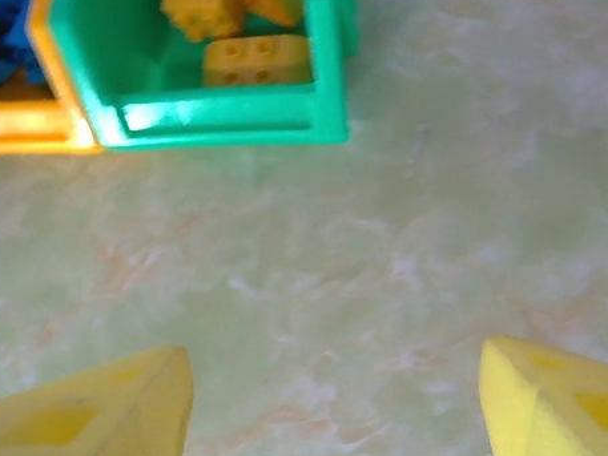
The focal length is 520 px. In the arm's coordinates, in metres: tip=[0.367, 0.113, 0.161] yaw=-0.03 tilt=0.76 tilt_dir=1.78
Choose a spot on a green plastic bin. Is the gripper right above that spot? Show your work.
Green plastic bin: pixel (136, 69)
Spot straight below the gripper: (407, 338)
Error right in the image ≈ -0.124 m
Error up in the image ≈ 0.132 m
Image right, in the arm's axes = (cos(yaw), sin(yaw)) = (cos(-0.03), sin(-0.03)) = (1.000, -0.030)
Image up, in the arm's axes = (-sin(yaw), cos(yaw)) = (0.030, 1.000)
Move = error right × image right + error up × image up = -0.124 × (1.000, -0.030) + 0.132 × (0.030, 1.000) = (-0.120, 0.136) m
New position = tip + move = (0.367, 0.113) + (-0.120, 0.136) = (0.247, 0.249) m
Length of the move = √((-0.120)² + 0.136²) = 0.181 m
Lined up (within 0.02 m)? 0.181 ≥ 0.02, so no
